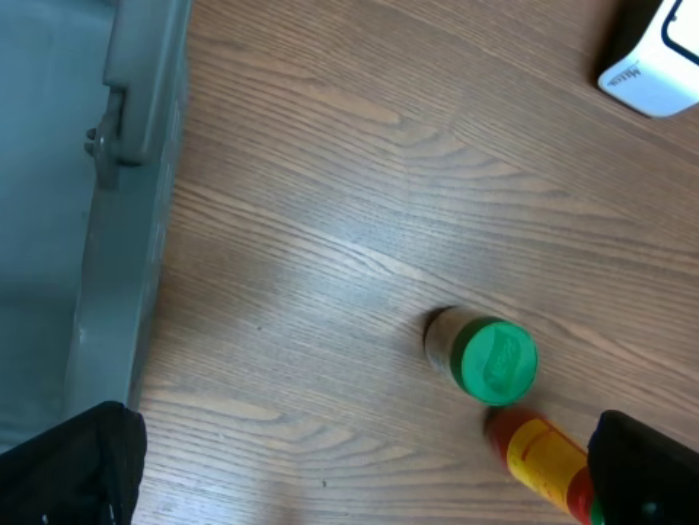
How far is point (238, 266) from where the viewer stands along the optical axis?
0.405 metres

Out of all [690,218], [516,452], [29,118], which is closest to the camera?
[29,118]

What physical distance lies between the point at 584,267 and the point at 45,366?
1.606 ft

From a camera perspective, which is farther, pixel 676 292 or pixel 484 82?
pixel 676 292

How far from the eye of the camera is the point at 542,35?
44.9 cm

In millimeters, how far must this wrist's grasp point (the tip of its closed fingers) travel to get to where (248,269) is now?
325

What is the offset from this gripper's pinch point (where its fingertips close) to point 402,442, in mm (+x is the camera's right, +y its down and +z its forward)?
(48, 134, 344)

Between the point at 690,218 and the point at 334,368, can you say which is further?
the point at 690,218

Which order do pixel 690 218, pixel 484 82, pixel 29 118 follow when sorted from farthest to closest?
pixel 690 218 → pixel 484 82 → pixel 29 118

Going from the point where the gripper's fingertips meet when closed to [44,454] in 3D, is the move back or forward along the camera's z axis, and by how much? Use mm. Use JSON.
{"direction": "back", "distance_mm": 23}

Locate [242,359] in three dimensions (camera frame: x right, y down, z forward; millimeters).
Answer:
(-92, 83, 409)

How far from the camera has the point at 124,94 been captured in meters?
0.211

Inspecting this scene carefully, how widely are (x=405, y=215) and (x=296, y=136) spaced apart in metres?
0.119

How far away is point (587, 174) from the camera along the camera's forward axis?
1.521 ft

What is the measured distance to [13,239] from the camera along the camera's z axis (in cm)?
36.8

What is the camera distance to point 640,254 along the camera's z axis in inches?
18.87

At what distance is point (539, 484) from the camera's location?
0.383 metres

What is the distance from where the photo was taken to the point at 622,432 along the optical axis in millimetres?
84

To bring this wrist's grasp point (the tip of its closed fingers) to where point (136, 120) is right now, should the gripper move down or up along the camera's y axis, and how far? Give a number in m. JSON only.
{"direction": "up", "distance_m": 0.096}

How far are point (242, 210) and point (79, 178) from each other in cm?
12.7

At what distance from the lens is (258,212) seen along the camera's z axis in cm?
40.6

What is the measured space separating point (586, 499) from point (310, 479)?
0.226 metres

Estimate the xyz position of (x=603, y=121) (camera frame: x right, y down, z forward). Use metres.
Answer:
(0.255, -0.141, 0.465)

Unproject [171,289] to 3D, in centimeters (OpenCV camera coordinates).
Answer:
(-14.7, 2.2, 39.5)

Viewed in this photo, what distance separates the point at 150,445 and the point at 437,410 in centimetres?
25.4

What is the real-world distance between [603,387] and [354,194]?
324mm

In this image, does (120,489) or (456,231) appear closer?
(120,489)
